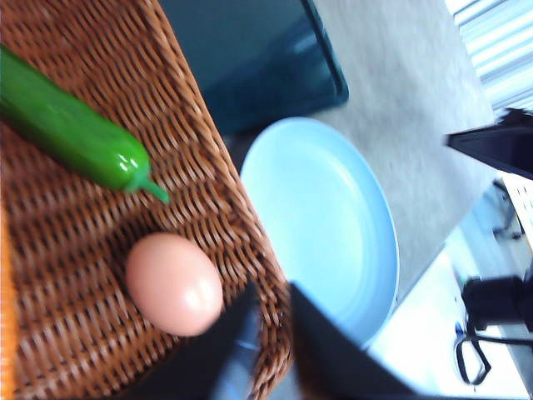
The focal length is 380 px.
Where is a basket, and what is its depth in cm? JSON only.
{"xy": [112, 52], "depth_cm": 22.3}
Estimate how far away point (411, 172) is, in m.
0.512
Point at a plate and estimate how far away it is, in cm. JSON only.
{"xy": [315, 192], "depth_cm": 36.3}
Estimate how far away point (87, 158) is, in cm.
19.0
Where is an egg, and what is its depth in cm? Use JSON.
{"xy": [172, 281], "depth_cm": 19.6}
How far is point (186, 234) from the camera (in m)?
0.230
